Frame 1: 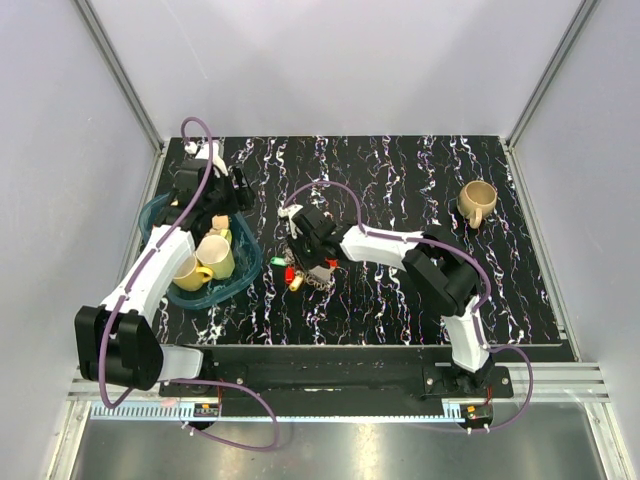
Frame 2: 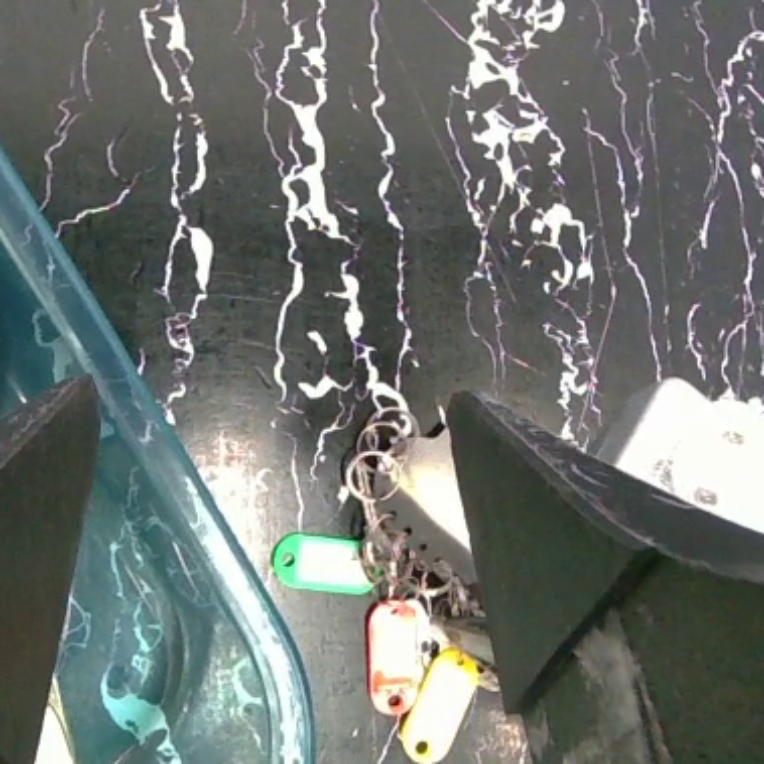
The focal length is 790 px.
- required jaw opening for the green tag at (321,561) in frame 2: 2.3 cm.
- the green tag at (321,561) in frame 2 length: 4.2 cm.
